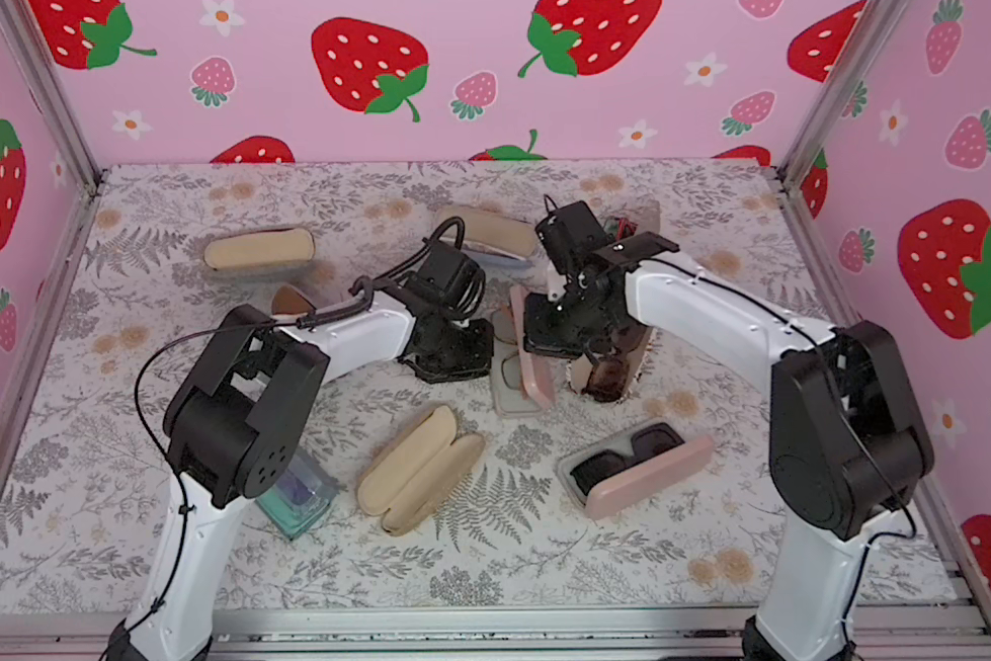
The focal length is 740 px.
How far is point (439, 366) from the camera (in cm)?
88.7
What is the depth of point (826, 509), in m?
0.509
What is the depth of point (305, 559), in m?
0.846
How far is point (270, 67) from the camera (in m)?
1.128
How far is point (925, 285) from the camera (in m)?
0.961
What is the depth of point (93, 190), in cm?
124.2
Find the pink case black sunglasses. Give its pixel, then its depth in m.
(605, 476), 0.820 m
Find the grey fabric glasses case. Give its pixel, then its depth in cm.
(271, 256), 111.0 cm
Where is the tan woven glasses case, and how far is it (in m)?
(427, 463), 0.913 m
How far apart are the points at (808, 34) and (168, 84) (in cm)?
96.0
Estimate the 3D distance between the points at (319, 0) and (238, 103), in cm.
23.1
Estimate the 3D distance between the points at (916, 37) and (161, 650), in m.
1.140
